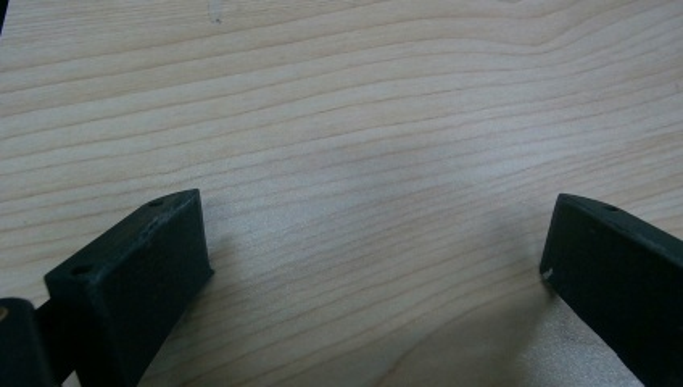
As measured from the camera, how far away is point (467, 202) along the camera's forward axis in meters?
0.109

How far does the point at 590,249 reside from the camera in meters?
0.074

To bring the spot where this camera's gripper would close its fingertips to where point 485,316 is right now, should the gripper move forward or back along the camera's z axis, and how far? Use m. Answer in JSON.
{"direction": "back", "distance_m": 0.018}

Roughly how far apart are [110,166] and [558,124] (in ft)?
0.500

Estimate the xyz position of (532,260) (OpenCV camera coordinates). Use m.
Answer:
(0.056, 0.019, 0.102)

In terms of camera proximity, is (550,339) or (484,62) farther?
(484,62)

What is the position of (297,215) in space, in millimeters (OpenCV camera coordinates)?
(-14, 7, 107)

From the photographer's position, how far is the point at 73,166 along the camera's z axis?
114mm

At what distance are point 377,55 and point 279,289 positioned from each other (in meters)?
0.093

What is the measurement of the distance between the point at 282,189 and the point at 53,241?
69 millimetres

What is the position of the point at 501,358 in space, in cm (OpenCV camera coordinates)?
(4.2, 4.3, 9.1)

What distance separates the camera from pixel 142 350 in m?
0.067

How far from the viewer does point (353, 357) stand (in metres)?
0.091

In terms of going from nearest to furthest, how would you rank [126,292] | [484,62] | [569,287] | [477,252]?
[126,292] → [569,287] → [477,252] → [484,62]

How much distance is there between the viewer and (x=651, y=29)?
141 millimetres

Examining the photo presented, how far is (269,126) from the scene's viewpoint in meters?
0.121

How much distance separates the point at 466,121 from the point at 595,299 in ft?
0.225

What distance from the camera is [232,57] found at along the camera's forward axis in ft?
0.438

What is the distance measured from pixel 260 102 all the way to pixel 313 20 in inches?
1.79

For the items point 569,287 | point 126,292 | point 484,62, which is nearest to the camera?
point 126,292

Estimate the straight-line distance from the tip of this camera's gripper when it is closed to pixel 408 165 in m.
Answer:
0.021

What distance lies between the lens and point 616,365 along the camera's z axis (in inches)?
3.56

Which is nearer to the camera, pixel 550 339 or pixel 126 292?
pixel 126 292

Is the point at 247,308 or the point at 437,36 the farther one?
the point at 437,36

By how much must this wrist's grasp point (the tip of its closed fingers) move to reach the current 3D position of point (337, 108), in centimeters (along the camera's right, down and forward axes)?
(-1.1, -3.8, 1.0)

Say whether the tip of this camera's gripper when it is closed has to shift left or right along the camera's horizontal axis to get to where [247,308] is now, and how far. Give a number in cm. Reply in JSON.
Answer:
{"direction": "left", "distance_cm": 3.5}
